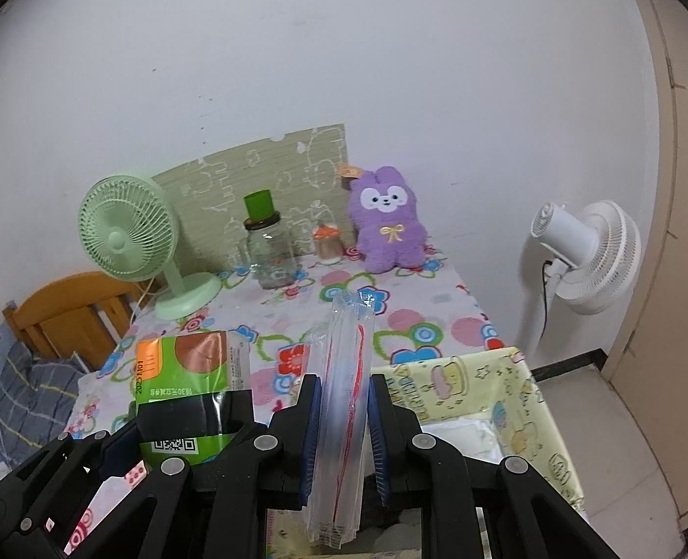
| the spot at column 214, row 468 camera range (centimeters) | 6.5 |
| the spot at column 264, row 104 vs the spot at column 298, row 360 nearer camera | spot at column 298, row 360 |
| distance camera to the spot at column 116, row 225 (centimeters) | 40.4 |
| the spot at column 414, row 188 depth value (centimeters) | 64.8 |
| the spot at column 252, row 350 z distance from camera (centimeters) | 43.3 |
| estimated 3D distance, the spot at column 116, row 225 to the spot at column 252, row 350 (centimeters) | 32.3 |
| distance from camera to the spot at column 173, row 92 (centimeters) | 49.6 |
